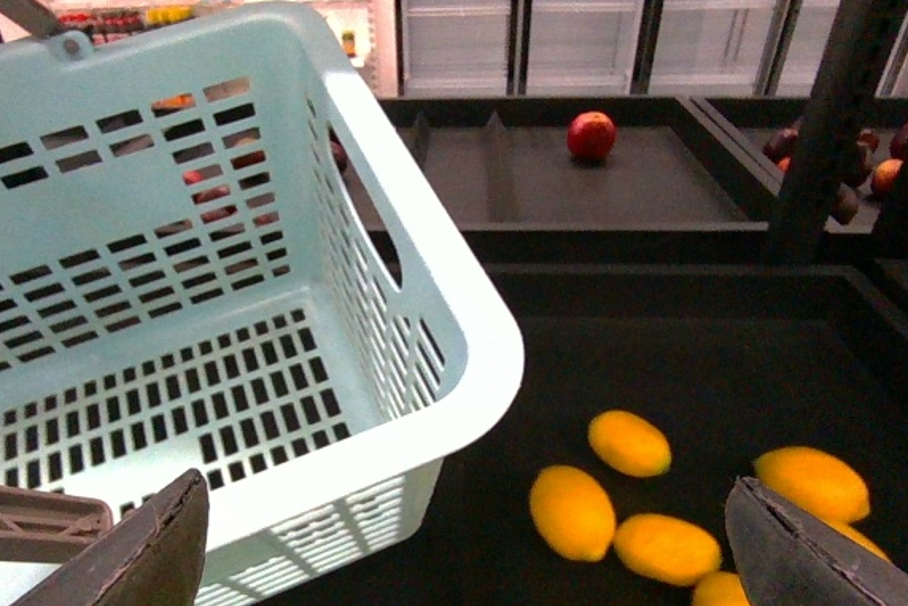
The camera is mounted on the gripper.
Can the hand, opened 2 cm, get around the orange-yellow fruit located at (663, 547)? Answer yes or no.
No.
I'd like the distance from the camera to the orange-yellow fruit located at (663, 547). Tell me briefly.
Estimated at 49.3 cm.
